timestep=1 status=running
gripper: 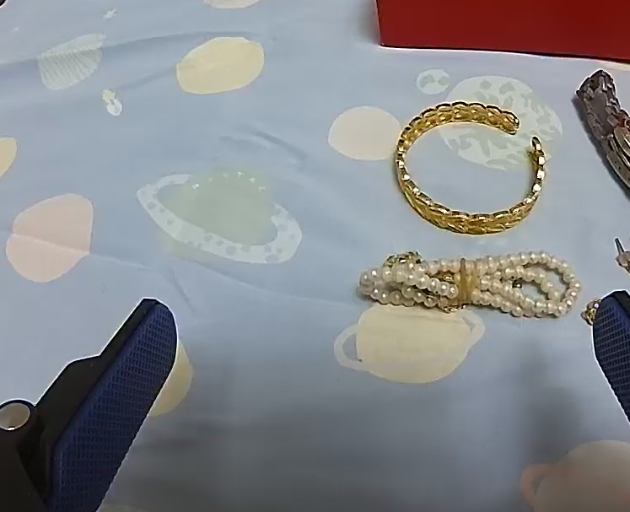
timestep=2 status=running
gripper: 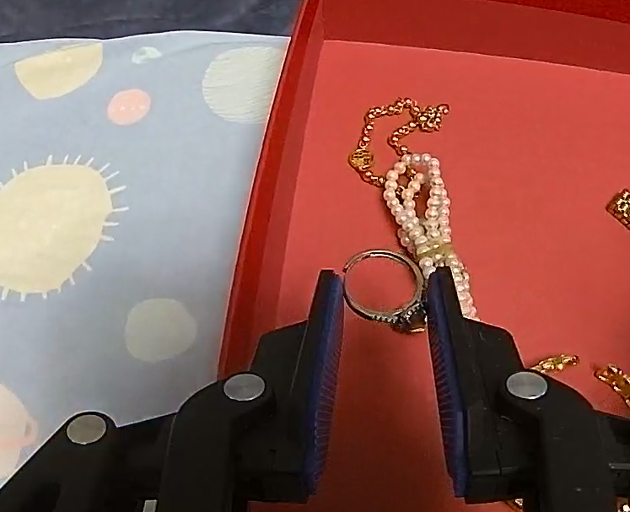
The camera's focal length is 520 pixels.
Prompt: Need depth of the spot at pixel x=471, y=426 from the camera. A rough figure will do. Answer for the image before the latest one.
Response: 142 mm

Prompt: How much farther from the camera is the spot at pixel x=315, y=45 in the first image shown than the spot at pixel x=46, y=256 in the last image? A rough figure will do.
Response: 64 mm

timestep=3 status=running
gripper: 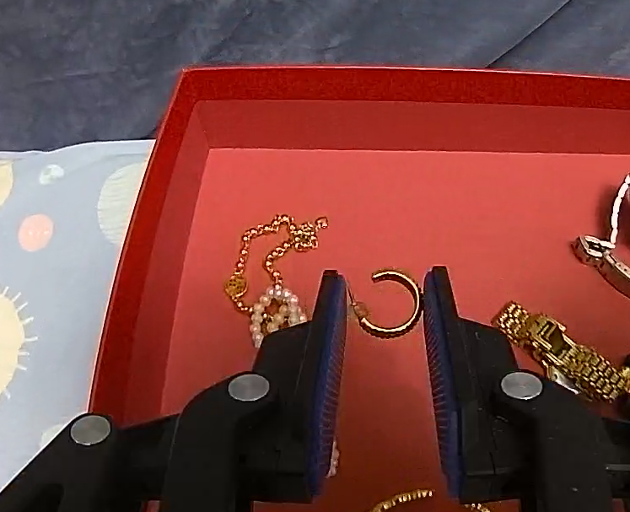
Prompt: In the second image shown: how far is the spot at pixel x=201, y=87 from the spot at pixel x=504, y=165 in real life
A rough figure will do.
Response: 132 mm

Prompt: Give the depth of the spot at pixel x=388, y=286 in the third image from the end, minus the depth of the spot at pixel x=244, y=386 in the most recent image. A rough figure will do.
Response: 83 mm

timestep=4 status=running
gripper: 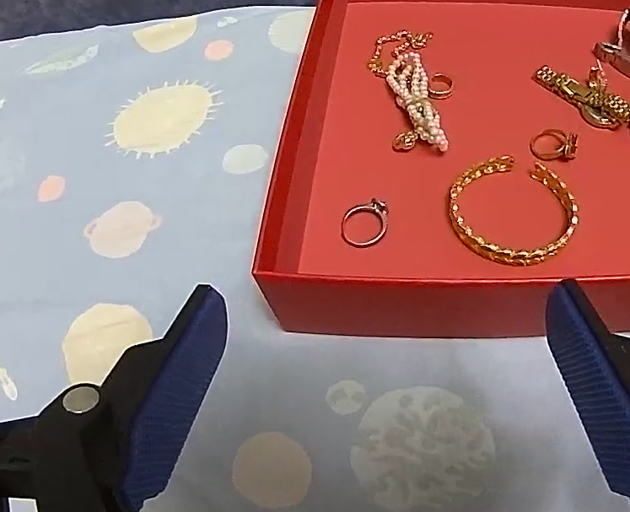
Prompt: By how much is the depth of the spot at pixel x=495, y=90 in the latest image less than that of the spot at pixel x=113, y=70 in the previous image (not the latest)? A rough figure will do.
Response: 388 mm

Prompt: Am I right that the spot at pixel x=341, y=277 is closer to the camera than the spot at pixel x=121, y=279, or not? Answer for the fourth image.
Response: yes

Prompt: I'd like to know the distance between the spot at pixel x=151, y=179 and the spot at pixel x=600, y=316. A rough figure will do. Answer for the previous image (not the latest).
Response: 179 mm

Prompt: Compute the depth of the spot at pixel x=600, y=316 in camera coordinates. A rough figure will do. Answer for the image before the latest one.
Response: 186 mm

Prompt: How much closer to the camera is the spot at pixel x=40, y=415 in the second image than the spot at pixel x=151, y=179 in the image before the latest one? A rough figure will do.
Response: 28 mm

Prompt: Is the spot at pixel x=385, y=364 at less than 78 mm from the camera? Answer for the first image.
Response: no

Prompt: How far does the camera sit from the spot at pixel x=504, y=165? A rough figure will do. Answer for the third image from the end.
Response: 192 mm

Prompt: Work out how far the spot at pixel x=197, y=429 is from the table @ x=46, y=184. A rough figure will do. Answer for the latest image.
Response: 168 mm

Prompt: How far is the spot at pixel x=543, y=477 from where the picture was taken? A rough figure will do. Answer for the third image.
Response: 62 mm

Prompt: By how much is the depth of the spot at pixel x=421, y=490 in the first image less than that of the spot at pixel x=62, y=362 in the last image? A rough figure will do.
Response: 80 mm

